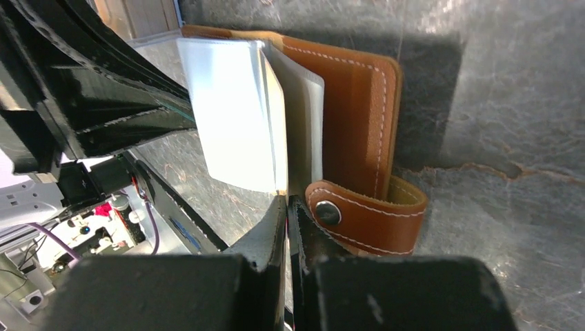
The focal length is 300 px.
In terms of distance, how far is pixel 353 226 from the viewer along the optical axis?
0.353 ft

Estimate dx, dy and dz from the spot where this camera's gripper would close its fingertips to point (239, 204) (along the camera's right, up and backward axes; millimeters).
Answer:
(-44, -16, -110)

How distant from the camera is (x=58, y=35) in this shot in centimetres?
12.0

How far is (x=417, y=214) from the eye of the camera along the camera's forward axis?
0.322ft

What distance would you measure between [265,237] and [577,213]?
0.086 metres

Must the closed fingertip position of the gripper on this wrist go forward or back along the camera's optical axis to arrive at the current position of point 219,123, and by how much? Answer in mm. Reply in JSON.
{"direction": "forward", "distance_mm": 27}

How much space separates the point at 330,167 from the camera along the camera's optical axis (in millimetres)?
129

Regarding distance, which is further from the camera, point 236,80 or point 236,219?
point 236,219

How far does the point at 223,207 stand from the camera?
0.295 m

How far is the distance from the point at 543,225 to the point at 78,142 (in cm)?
20.7

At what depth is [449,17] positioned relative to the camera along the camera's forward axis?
0.270 feet

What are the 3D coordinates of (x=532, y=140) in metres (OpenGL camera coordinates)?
(0.066, 0.007, -0.080)

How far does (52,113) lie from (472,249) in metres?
0.194

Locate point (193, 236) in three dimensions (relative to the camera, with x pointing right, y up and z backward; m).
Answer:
(-0.150, -0.108, -0.458)

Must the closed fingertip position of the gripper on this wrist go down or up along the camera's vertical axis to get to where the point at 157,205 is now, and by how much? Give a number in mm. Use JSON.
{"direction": "down", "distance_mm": 55}

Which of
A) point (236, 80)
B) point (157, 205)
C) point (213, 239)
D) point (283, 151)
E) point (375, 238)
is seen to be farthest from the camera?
point (157, 205)

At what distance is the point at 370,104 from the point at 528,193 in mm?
54

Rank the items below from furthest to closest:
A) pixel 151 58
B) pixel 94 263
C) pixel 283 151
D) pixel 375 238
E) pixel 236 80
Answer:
1. pixel 151 58
2. pixel 236 80
3. pixel 283 151
4. pixel 375 238
5. pixel 94 263

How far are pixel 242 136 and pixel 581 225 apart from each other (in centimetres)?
14.4

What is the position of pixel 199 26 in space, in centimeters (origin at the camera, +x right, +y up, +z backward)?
(-5.2, 7.9, -16.8)

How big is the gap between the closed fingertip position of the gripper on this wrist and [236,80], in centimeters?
6.7

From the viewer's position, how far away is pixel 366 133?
4.28 inches

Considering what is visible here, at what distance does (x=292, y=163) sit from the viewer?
0.448ft

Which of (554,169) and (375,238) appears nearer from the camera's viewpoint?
(554,169)

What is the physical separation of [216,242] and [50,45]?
29.3 centimetres

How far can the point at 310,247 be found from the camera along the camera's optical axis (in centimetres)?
8.2

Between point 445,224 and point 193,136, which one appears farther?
point 193,136
